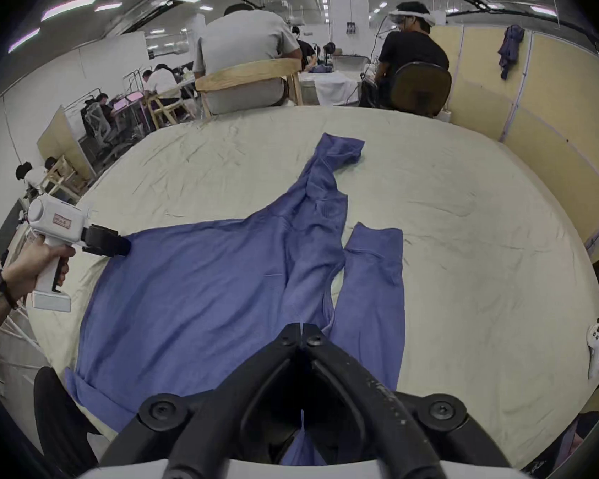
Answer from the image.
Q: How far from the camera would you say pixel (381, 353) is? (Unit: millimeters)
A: Around 183 millimeters.
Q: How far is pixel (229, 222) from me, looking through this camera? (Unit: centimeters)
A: Roughly 32.6 centimeters from the viewpoint.
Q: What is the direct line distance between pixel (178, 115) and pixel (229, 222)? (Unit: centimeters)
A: ~369.6 centimeters
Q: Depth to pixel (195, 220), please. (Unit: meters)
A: 0.341 meters from the camera.
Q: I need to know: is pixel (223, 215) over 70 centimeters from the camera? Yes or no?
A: No
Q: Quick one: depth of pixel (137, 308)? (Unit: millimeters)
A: Close to 236 millimeters.
